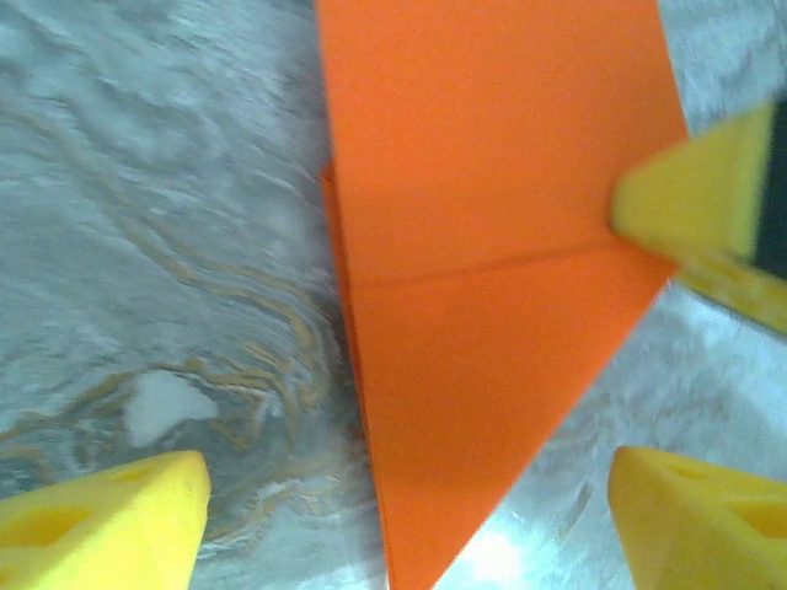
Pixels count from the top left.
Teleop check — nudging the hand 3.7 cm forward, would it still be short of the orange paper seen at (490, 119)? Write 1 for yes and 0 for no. 1
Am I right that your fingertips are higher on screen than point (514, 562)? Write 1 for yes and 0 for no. 1
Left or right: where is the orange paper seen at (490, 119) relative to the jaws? right
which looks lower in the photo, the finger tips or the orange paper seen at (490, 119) the finger tips
